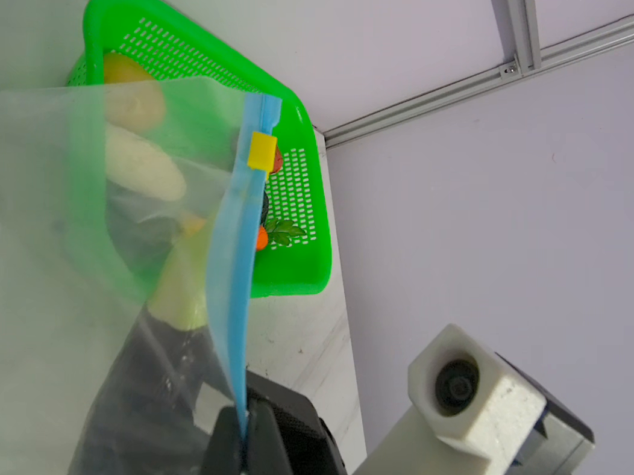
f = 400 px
The surface at (510, 417) lies at a distance from the surface at (278, 259) of about 43.1 centimetres.
The surface at (60, 58) and the surface at (549, 271) are 77.5 centimetres apart.
In this photo, of the surface at (9, 454) and the surface at (355, 103), the more distant one is the surface at (355, 103).
Looking through the camera, the surface at (60, 58) is about 34.8 centimetres away.
From the viewpoint of this photo, the surface at (549, 271) is 75.7 centimetres away.
Of the surface at (278, 259) and the surface at (550, 219), the lower depth value goes to the surface at (278, 259).
The surface at (510, 417) appears at a camera distance of 14.7 centimetres.
